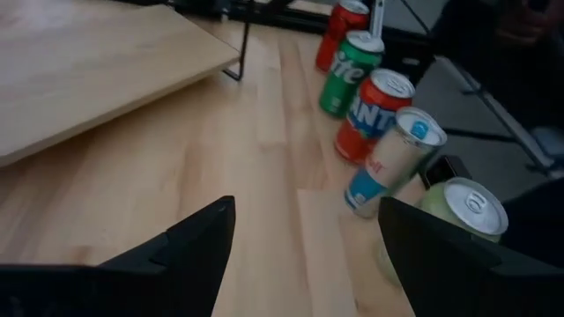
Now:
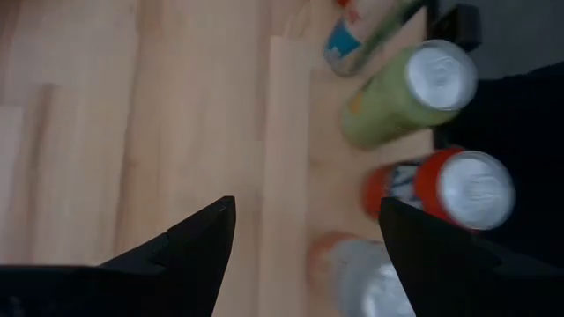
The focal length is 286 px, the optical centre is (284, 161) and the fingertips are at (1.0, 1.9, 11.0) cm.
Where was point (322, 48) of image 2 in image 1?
[344, 197]
